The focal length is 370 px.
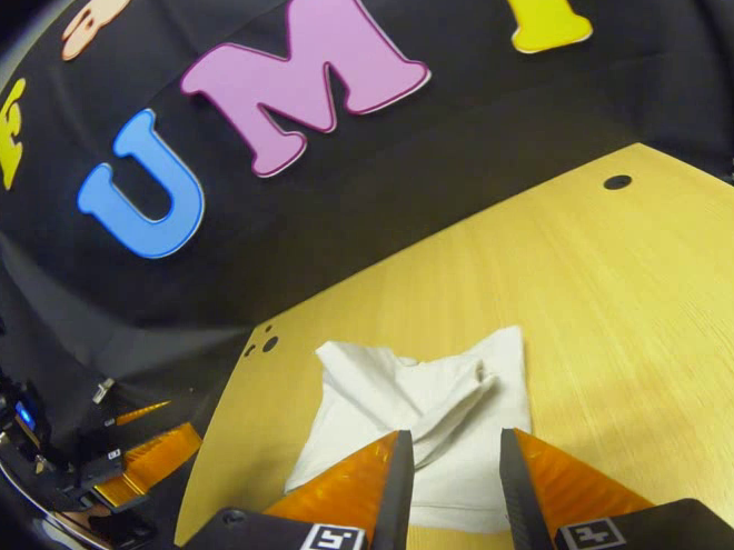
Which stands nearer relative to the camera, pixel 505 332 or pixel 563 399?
pixel 563 399

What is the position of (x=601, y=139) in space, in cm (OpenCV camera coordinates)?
(50.8, -36.2, 62.8)

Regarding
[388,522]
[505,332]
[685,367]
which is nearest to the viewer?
[388,522]

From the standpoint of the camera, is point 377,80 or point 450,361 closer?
point 450,361

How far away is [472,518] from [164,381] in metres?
1.020

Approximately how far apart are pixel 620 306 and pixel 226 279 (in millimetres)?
831

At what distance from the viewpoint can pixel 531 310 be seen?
44.7 centimetres

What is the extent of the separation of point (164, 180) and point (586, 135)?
916mm

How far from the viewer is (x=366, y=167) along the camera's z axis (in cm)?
67.6

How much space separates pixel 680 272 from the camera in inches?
12.34

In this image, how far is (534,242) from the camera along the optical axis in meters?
0.576

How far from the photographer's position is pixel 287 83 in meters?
0.531

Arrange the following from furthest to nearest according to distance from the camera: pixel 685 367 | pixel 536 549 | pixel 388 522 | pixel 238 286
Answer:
pixel 238 286 → pixel 685 367 → pixel 388 522 → pixel 536 549

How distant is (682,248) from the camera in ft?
1.112

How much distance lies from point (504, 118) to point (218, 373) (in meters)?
1.076

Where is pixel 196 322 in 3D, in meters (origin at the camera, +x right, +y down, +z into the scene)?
(-0.485, 0.143, 0.914)

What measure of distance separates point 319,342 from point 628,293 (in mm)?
612

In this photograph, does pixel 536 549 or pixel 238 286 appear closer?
pixel 536 549

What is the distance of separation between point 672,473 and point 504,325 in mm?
318

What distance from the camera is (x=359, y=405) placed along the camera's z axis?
1.268 ft

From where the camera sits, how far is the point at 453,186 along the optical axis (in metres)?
0.719

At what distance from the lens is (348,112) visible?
0.585 metres

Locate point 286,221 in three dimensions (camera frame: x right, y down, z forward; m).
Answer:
(-0.179, -0.130, 0.761)
